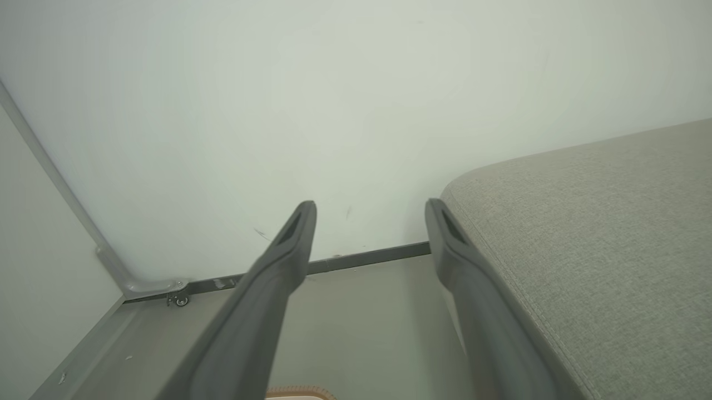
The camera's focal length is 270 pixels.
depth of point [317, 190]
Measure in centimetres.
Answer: about 75.1 centimetres
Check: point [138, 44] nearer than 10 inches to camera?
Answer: nope
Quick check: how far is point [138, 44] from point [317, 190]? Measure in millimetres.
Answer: about 510 millimetres
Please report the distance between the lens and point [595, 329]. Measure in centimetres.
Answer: about 22.1 centimetres
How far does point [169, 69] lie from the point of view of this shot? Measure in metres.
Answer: about 0.607 metres
